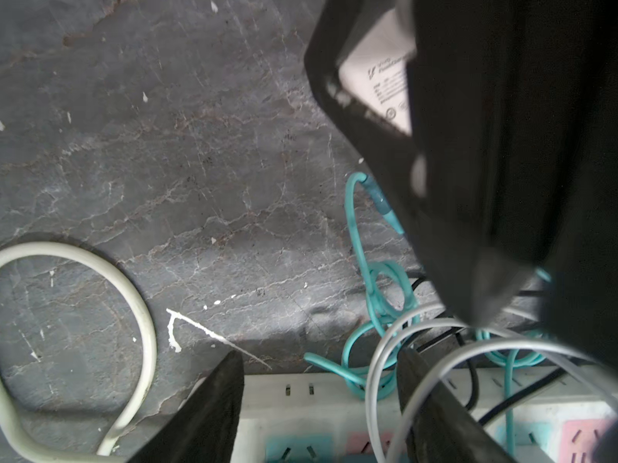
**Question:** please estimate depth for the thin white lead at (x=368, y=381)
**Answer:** 13.7 cm.

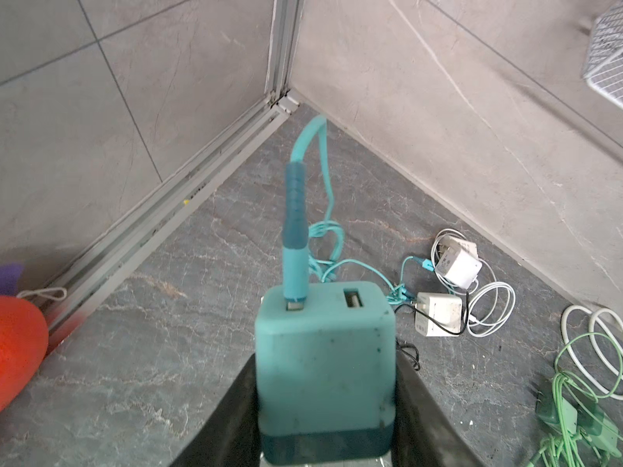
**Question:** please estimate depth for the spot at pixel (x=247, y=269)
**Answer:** 37.1 cm.

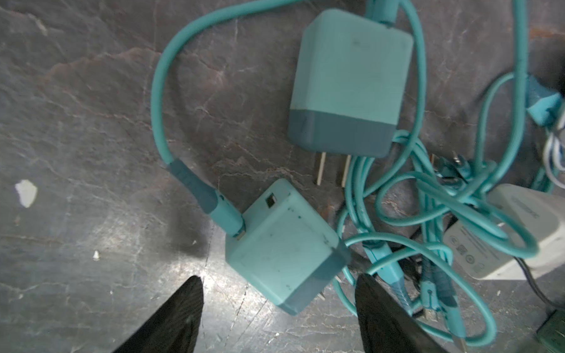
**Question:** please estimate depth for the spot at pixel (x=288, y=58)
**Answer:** 9.3 cm.

